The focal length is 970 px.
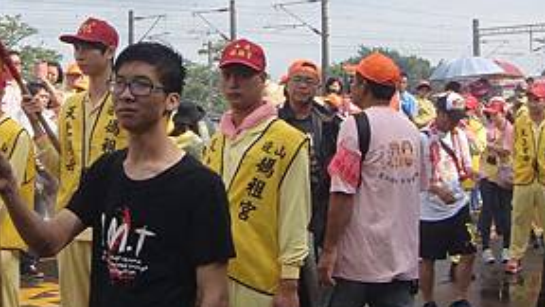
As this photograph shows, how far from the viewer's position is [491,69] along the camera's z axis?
813 inches

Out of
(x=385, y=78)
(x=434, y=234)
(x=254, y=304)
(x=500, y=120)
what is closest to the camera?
(x=254, y=304)

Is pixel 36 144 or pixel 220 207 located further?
pixel 36 144

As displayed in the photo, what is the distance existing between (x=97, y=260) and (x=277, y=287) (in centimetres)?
134

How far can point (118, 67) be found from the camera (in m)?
2.92

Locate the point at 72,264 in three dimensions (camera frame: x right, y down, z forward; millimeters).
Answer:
(-1029, 573, 4970)

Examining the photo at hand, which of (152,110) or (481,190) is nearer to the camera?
(152,110)

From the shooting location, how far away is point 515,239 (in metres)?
9.56

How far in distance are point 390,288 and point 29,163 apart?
2.13 metres

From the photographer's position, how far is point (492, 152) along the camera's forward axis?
35.6ft

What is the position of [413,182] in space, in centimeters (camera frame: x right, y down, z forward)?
(69, 14, 493)

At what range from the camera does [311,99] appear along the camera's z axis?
592 cm

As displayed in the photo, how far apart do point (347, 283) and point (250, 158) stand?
1.00m

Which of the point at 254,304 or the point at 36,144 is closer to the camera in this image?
the point at 254,304

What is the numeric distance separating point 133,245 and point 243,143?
1535 mm

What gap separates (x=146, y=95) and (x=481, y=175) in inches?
339

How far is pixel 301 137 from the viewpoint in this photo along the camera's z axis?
14.2ft

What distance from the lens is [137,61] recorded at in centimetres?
289

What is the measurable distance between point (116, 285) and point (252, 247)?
54.6 inches

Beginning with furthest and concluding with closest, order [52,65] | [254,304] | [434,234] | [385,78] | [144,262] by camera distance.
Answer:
1. [52,65]
2. [434,234]
3. [385,78]
4. [254,304]
5. [144,262]

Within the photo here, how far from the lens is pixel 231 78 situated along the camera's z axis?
14.4 ft

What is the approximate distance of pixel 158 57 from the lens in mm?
2934

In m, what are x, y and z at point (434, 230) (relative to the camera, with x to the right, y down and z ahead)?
(1.19, 0.56, 7.41)
